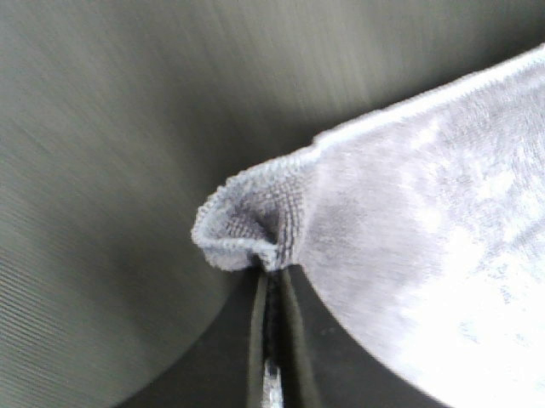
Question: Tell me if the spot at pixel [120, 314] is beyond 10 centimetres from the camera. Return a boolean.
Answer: True

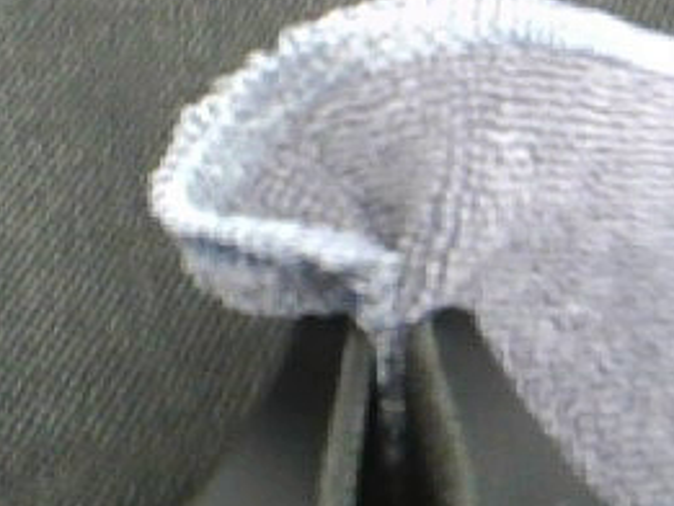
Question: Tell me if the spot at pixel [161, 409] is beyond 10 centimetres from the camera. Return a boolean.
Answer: True

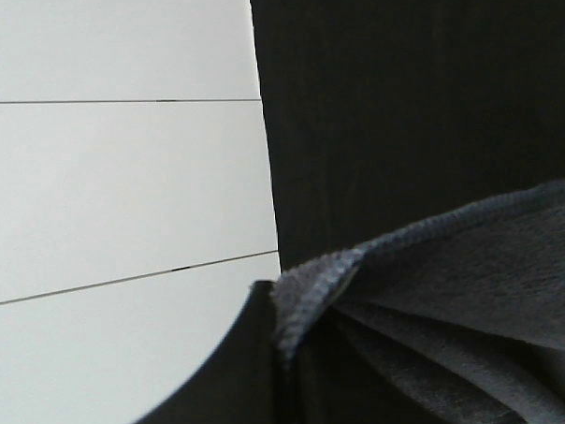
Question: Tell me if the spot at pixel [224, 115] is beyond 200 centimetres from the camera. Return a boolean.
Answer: False

